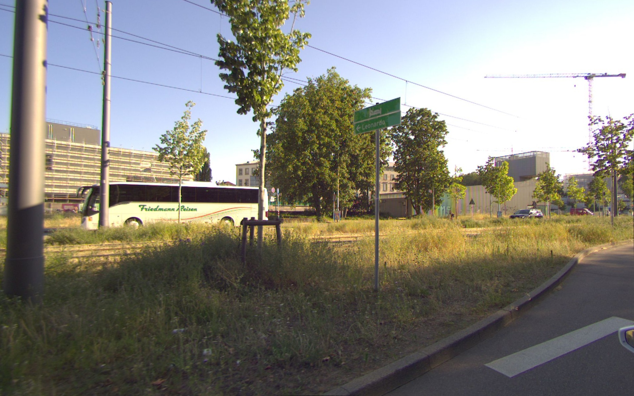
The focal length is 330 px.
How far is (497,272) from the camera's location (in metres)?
6.80

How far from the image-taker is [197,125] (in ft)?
53.6

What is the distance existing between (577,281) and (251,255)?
6.43 meters

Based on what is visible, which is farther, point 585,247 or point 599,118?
point 599,118

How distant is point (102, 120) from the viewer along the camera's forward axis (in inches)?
553

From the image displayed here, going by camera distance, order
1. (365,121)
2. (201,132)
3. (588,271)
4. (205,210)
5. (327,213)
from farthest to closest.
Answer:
(327,213) → (205,210) → (201,132) → (588,271) → (365,121)

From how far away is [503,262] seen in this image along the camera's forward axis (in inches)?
304

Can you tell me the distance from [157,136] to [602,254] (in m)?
18.2

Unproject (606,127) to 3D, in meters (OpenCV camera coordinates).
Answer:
(13.33, -3.27, 15.09)

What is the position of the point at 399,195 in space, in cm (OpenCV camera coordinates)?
(1386, -88, 5658)

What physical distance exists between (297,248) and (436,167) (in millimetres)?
21977

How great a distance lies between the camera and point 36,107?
4.08 metres

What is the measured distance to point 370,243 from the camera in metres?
9.24

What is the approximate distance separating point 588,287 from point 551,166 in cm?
3458

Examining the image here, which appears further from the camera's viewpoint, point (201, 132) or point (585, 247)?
point (201, 132)

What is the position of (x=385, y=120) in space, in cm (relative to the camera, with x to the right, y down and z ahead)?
(104, -120, 509)

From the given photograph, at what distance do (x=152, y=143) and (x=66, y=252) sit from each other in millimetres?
10732

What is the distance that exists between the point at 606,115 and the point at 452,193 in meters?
33.4

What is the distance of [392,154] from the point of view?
5424 centimetres

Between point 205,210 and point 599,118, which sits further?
point 205,210

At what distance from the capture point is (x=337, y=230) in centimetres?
1774

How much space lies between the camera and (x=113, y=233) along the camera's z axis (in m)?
12.6

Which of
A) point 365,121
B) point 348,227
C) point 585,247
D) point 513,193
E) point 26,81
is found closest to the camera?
point 26,81
